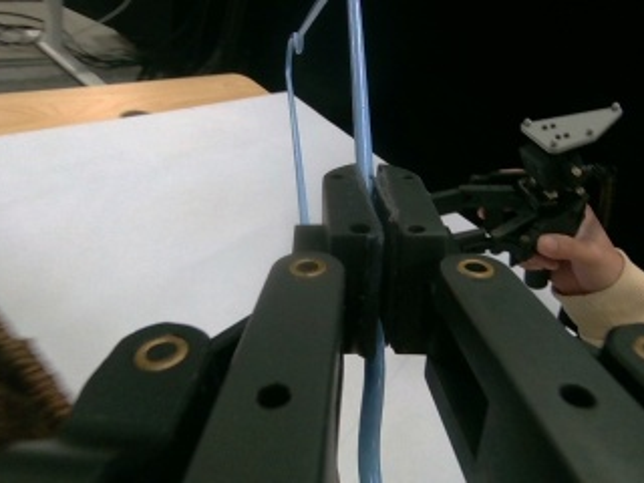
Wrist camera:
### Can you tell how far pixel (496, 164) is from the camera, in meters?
1.21

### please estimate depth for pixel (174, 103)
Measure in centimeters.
59

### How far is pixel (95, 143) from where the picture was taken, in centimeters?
43

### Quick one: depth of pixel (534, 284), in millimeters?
434

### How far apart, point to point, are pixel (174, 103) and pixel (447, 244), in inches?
23

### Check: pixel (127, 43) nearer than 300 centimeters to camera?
yes

